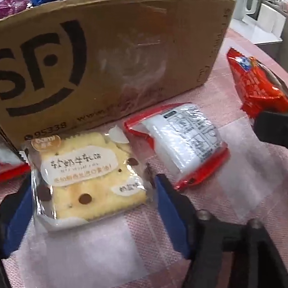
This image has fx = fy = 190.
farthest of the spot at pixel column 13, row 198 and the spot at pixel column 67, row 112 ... the spot at pixel column 67, row 112
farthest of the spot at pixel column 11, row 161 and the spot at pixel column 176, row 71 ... the spot at pixel column 176, row 71
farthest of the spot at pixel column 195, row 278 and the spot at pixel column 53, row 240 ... the spot at pixel column 53, row 240
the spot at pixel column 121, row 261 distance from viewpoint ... 12.7cm
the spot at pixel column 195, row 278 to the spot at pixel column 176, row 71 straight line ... 17.4cm
